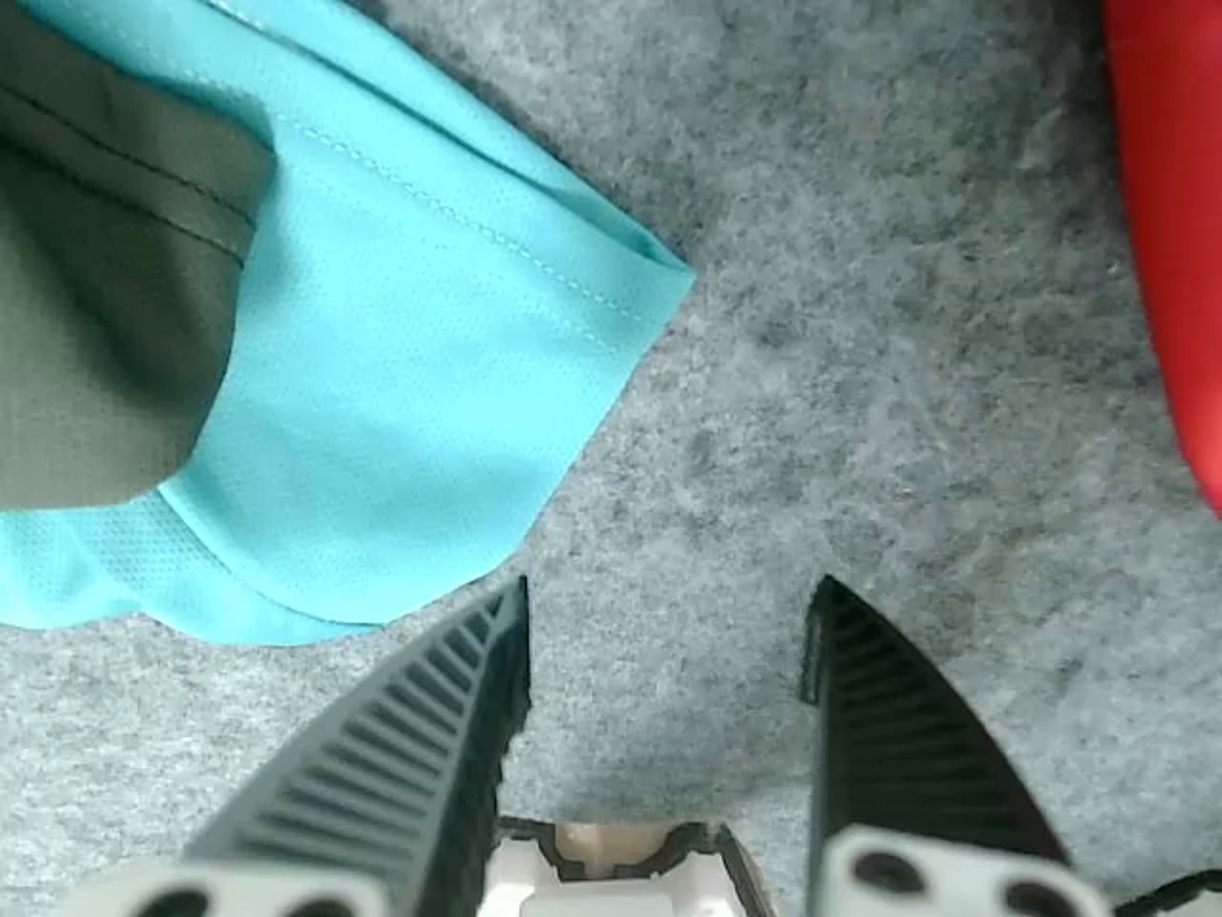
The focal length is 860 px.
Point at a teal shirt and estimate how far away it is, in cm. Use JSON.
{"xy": [384, 365], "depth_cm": 15.5}
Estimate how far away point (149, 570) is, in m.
0.155
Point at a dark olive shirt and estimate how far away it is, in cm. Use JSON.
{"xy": [96, 287], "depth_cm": 12.0}
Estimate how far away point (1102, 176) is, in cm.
15.0
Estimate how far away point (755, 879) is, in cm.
26.4
